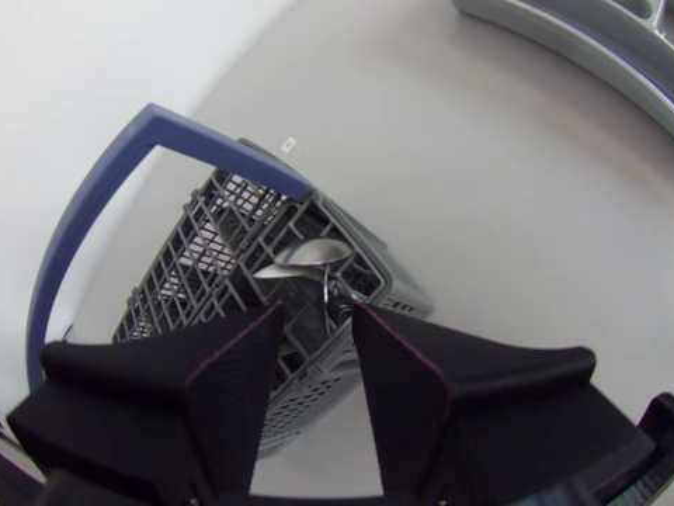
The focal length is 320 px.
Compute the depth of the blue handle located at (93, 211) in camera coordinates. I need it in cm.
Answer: around 9.1 centimetres
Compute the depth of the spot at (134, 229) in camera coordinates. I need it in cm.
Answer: around 49.7 centimetres
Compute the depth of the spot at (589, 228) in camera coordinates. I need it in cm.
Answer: around 18.1 centimetres
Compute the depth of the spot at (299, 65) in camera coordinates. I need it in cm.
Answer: around 38.1 centimetres
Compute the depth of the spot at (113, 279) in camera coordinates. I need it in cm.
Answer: around 50.3 centimetres
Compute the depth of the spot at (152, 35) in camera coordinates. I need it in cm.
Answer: around 35.7 centimetres
